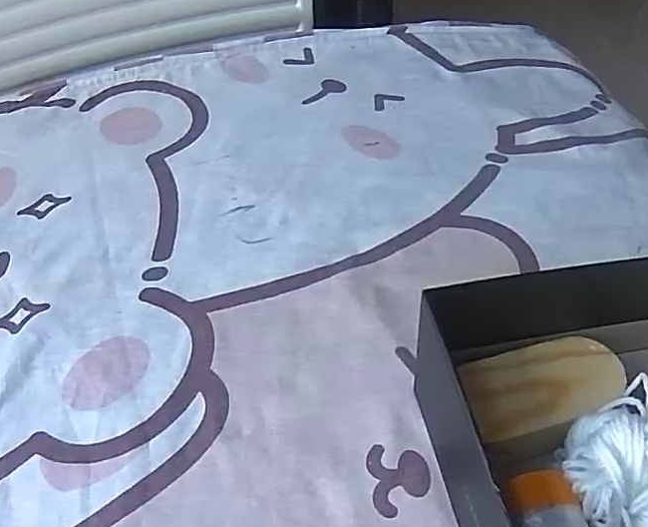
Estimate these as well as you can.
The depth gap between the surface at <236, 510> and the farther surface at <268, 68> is 26.5 cm.
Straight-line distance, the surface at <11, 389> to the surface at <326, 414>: 16.9 cm.
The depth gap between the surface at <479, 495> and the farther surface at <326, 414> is 8.4 cm.
